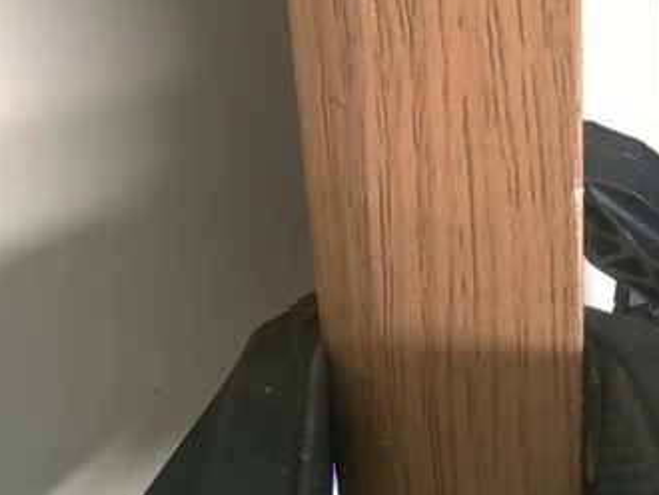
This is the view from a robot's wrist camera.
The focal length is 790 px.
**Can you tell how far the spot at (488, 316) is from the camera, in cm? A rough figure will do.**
7 cm.

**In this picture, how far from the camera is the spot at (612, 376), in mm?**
72 mm.

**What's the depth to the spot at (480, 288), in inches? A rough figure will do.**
3 in.

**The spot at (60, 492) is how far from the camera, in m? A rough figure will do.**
0.10 m.

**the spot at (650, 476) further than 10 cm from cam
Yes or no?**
No.

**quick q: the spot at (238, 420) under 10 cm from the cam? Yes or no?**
Yes.

